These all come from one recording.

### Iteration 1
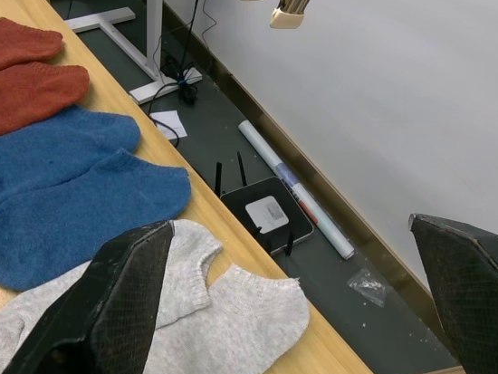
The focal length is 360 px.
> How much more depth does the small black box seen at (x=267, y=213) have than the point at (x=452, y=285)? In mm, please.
1033 millimeters.
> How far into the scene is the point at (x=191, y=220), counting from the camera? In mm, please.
351 millimeters.

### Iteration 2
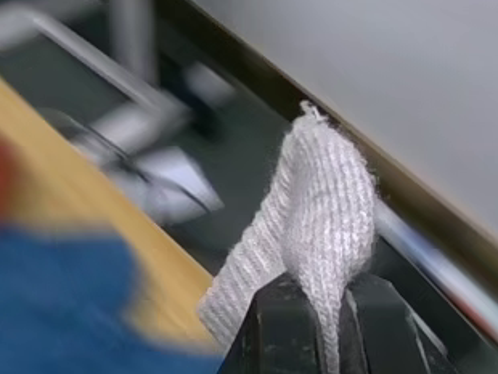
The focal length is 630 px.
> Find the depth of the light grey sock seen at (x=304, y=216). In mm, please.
101 millimeters.

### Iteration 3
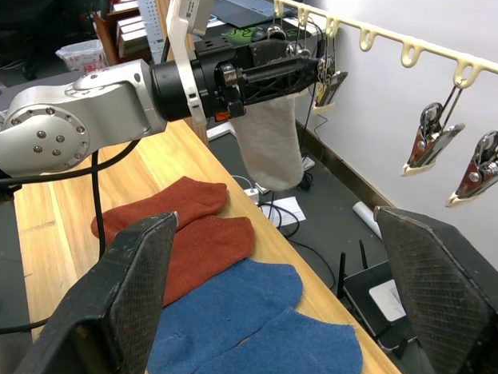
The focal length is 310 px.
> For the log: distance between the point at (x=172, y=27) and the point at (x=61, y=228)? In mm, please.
350 millimeters.
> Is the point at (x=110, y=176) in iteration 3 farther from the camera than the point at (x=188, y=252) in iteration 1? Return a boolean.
True
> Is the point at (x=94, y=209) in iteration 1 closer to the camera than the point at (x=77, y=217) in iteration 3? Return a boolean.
True
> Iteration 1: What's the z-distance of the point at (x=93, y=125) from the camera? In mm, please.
402 millimeters.
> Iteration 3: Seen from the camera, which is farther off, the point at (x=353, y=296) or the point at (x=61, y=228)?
The point at (x=353, y=296).
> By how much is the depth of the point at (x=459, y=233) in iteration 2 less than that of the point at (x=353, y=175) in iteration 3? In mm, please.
177 millimeters.
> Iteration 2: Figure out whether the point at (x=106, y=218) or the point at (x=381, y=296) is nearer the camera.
The point at (x=381, y=296).
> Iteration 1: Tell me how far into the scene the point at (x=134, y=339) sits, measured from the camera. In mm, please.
77 millimeters.
